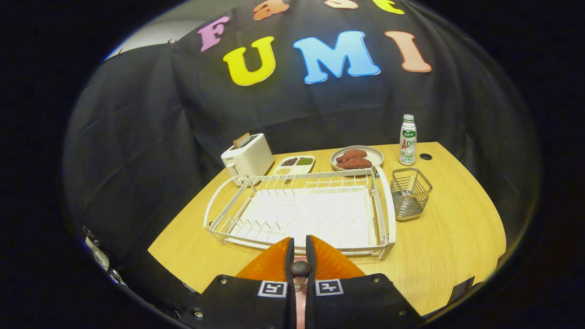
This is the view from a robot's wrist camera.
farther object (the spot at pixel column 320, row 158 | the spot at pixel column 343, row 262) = The spot at pixel column 320, row 158
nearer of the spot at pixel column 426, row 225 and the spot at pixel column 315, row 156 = The spot at pixel column 426, row 225
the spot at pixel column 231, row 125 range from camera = 33.9 inches
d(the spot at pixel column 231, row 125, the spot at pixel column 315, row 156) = 20.3 inches
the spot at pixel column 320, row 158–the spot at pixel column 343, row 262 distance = 24.6 inches
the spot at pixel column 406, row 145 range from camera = 17.3 inches
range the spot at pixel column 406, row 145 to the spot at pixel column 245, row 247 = 23.0 inches
